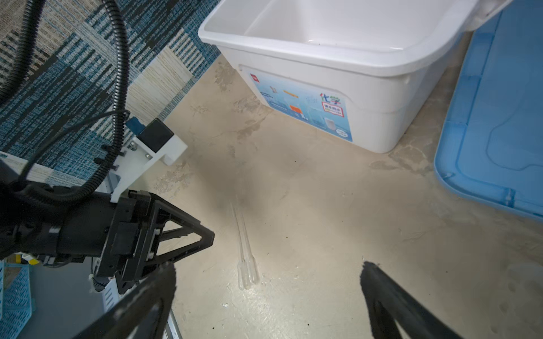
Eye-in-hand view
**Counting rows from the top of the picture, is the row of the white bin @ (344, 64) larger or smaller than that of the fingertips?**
The row number is smaller for the white bin @ (344, 64).

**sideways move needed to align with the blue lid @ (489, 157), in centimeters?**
Approximately 25.4 cm to the right.

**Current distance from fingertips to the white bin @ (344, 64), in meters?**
The white bin @ (344, 64) is 0.147 m away.

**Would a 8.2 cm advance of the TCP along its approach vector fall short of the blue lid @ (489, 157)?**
yes

